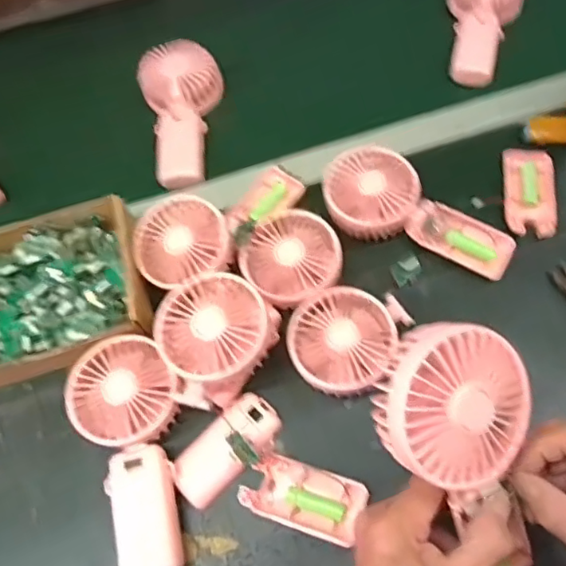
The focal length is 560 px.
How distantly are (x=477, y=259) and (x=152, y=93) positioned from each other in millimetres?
396

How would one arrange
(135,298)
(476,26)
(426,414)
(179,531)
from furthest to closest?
(476,26), (135,298), (179,531), (426,414)

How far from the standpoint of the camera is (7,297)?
1.805 ft

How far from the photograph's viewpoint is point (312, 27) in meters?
1.117

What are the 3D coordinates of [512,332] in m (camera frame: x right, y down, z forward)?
(0.210, 0.044, 0.492)

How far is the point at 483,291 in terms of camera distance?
50.6 cm

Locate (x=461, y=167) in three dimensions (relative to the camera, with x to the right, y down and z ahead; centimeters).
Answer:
(20.3, -13.0, 61.0)

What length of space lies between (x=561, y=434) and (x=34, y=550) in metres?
0.403

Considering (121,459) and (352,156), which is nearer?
(121,459)

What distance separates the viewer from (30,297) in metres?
0.537

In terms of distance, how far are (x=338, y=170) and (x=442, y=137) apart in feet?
0.741

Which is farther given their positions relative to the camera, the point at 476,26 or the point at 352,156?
the point at 476,26

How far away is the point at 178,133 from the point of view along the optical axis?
2.015ft

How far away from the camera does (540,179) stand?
0.536 meters

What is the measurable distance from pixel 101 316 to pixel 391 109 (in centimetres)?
82.6

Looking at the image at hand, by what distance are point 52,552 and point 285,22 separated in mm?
997

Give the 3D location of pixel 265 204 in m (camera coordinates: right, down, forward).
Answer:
(-0.014, -0.079, 0.563)

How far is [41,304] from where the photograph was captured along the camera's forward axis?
1.754 feet

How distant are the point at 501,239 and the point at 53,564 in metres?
0.462

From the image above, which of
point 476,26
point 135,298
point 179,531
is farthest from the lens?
point 476,26

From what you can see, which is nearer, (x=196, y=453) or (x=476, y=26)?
(x=196, y=453)

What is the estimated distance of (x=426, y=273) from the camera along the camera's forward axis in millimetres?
519

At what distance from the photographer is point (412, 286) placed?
0.518m
